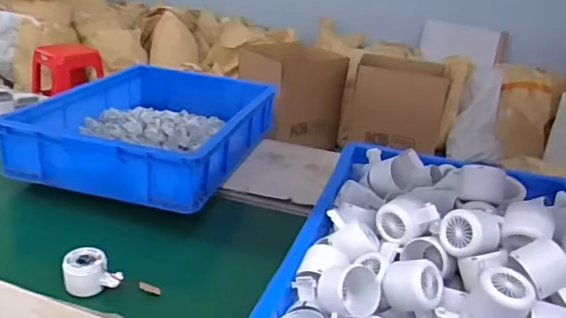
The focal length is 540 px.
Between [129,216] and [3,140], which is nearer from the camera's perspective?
[3,140]

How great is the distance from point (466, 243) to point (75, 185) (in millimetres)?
731

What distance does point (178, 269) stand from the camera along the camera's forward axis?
1.124m

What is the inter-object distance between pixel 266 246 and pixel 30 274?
482 millimetres

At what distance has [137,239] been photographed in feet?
3.729

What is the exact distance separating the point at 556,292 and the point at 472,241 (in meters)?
0.102

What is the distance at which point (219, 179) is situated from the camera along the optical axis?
1.158 metres

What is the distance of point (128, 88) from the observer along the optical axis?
5.034 ft

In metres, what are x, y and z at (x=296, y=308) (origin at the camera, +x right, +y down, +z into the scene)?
(0.016, 0.178, 0.646)

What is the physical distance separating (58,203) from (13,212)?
3.48 inches

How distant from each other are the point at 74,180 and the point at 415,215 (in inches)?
26.05

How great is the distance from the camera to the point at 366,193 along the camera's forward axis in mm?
832

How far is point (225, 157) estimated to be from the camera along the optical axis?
3.856ft

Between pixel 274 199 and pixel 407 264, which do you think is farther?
pixel 274 199

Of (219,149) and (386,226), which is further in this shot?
(219,149)

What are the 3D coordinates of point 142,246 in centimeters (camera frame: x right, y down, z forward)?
(-29.4, 18.4, 113.3)

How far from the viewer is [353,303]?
643mm

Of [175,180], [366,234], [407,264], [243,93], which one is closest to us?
[407,264]

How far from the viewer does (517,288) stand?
0.570 meters

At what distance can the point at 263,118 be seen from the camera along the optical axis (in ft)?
4.791

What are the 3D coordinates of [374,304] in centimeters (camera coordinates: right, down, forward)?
(10.4, 16.6, 62.1)

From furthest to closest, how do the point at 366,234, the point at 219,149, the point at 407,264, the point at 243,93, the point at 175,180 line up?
1. the point at 243,93
2. the point at 219,149
3. the point at 175,180
4. the point at 366,234
5. the point at 407,264

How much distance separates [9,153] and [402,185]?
0.735 metres
